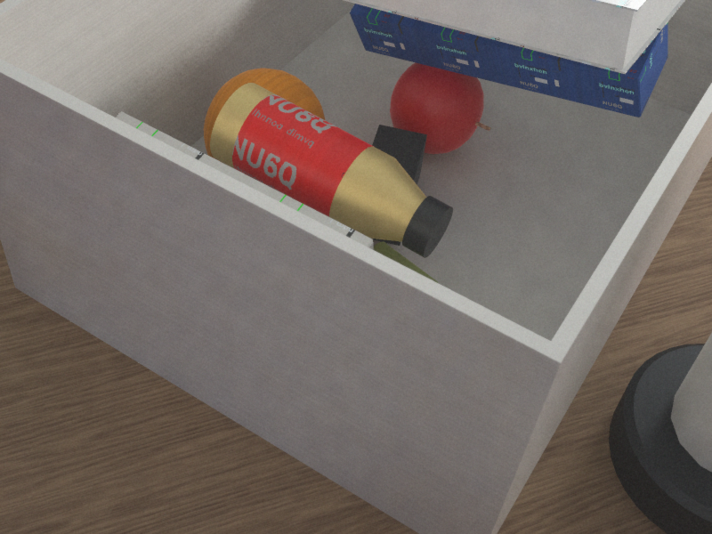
Q1. Depth to the surface at (x=576, y=82), please.
A1. approximately 54.1 cm

Q2. how far away is the bottle at (x=326, y=169) from the camera in this shot
A2. approximately 48.6 cm

Q3. Are the camera and the surface at (x=154, y=279) separated by more than 24 cm? (Y/N)
A3. Y

Q4. The surface at (x=350, y=309) vs the surface at (x=368, y=503), which is nearer the lens?
A4. the surface at (x=350, y=309)

Q5. Can you tell me whether the surface at (x=666, y=88) or the surface at (x=419, y=228) is closer to the camera?
A5. the surface at (x=419, y=228)

Q6. Tell me how far into the scene the surface at (x=687, y=0) sits, measured from the camera.
A6. approximately 63.6 cm

Q7. Q: distance between the surface at (x=576, y=82) and the bottle at (x=326, y=169)?
A7. approximately 16.2 cm

